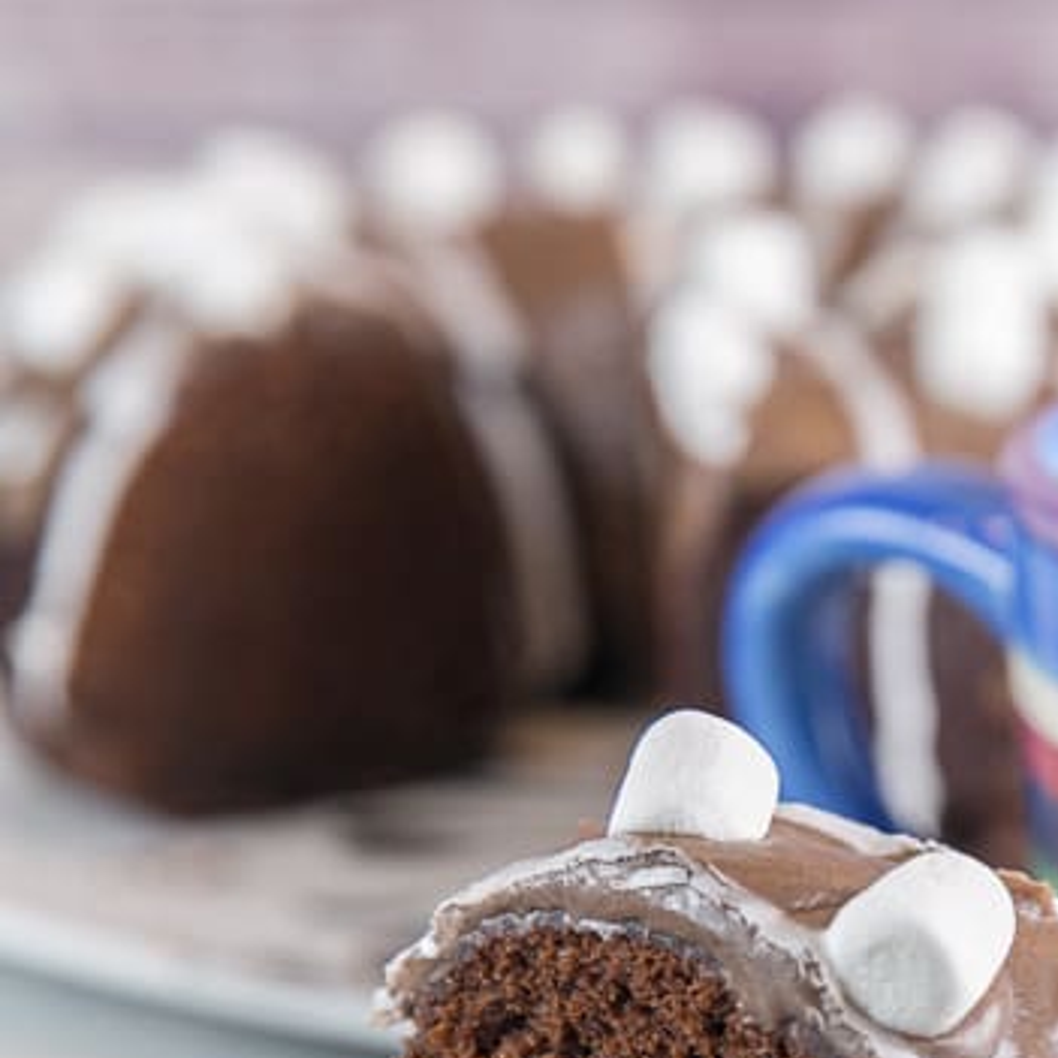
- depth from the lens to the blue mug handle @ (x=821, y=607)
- Depth: 55.0 cm.
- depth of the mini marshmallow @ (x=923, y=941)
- Depth: 40.7 cm.
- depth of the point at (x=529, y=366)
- Depth: 70.8 cm.
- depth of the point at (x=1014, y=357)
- Depth: 66.0 cm.
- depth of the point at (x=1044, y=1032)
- Depth: 41.8 cm.
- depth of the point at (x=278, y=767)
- Depth: 67.7 cm.
